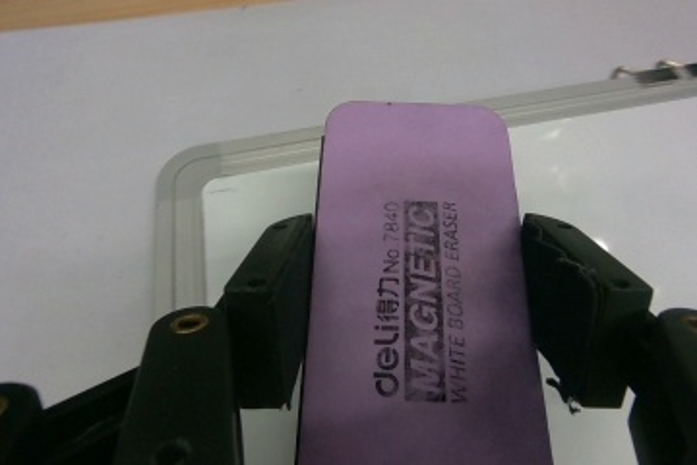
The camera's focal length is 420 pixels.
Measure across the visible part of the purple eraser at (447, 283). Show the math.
Real size ≈ 4.3 cm
Endpoints: (314, 283), (523, 283)
Apparent size = 523 − 314 = 209 px
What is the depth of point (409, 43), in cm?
22.2
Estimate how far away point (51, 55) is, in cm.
21.8
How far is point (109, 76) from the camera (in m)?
0.211
